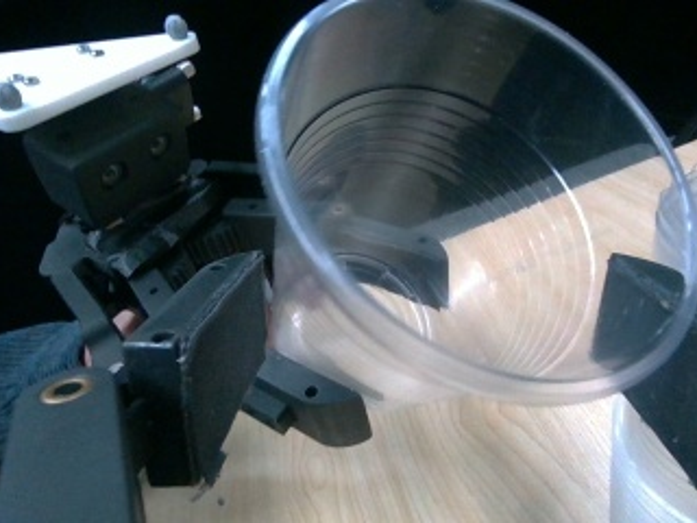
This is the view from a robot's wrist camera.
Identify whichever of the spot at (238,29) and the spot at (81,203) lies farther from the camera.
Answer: Of the two, the spot at (238,29) and the spot at (81,203), the farther is the spot at (238,29).
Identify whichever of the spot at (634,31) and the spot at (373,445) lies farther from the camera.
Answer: Of the two, the spot at (634,31) and the spot at (373,445), the farther is the spot at (634,31).
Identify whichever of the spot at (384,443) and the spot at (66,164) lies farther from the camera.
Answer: Of the two, the spot at (384,443) and the spot at (66,164), the farther is the spot at (384,443).
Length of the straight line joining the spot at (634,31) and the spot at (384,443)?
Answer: A straight line from the spot at (634,31) to the spot at (384,443) would be 47.9 inches long.
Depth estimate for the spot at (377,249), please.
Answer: The depth of the spot at (377,249) is 6.0 inches.
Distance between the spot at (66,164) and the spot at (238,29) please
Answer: A string stretched from the spot at (66,164) to the spot at (238,29) would measure 29.8 inches.
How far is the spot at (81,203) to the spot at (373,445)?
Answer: As the crow flies, the spot at (81,203) to the spot at (373,445) is 8.5 inches.
